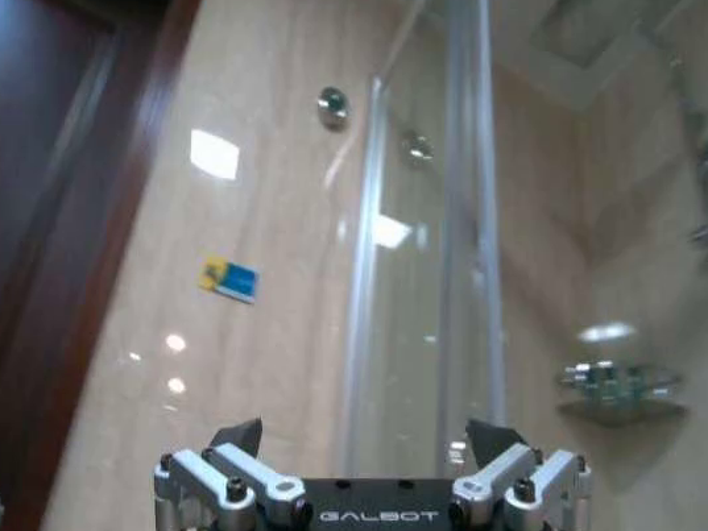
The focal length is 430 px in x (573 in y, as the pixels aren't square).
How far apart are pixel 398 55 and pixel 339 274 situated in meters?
0.52

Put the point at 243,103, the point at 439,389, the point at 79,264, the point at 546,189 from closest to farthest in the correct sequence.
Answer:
the point at 439,389, the point at 79,264, the point at 243,103, the point at 546,189

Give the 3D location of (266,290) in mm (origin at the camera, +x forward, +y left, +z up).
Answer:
(982, 200, -43)

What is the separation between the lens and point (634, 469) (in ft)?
3.68

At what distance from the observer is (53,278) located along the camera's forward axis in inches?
35.71

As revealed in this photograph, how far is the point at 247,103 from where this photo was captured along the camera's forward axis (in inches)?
44.67

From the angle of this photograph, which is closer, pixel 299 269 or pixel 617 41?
pixel 299 269

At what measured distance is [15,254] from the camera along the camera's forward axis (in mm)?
897

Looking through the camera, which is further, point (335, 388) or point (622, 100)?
point (622, 100)

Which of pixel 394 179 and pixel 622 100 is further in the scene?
pixel 622 100

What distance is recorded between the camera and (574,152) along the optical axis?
1.61 m

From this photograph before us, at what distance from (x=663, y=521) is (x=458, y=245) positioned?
2.706ft

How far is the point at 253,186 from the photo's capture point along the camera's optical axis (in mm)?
1060

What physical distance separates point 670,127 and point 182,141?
1.38 m

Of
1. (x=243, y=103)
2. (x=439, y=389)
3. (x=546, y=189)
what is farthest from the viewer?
(x=546, y=189)

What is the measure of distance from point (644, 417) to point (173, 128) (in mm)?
1312

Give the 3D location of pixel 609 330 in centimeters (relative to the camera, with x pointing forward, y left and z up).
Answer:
(130.8, -77.3, -14.7)

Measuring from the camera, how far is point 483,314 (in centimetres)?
61.1

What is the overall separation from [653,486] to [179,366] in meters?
1.15

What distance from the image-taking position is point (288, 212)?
3.516ft

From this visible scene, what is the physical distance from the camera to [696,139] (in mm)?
1214

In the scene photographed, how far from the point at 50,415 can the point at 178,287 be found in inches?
11.39

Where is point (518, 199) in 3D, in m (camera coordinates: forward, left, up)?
(1.424, -0.537, 0.161)
